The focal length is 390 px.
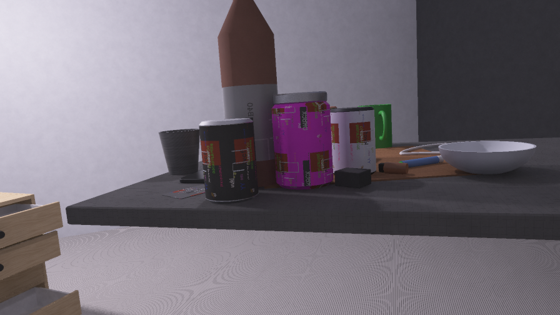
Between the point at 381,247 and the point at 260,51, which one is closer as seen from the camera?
the point at 260,51

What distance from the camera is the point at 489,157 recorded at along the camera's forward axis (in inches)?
21.43

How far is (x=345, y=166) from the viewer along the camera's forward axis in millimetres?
623

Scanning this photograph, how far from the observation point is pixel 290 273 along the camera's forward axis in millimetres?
2148

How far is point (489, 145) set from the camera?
65.5 cm

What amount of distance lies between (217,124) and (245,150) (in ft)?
0.17

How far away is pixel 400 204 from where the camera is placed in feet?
1.51

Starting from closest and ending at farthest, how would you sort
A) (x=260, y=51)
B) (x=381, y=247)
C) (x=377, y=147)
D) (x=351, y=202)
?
1. (x=351, y=202)
2. (x=260, y=51)
3. (x=377, y=147)
4. (x=381, y=247)

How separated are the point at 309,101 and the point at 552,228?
0.32 m

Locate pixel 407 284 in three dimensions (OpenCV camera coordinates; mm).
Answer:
(637, 631, 1940)

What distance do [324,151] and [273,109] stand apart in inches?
3.80

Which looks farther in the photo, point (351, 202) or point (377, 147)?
point (377, 147)

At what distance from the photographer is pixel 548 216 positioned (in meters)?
0.39

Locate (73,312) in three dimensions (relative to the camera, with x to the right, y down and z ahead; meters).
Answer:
(-0.822, 0.618, 1.548)

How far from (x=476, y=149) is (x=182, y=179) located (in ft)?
1.67

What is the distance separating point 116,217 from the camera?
1.777 ft

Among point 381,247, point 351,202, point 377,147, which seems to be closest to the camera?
point 351,202

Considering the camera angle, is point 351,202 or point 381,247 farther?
point 381,247

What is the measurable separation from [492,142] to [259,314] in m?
1.39

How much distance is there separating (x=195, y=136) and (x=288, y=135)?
0.935 feet

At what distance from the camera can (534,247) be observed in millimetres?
2274

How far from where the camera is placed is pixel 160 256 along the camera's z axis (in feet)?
8.28

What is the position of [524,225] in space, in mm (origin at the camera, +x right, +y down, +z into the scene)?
(250, 69, 398)
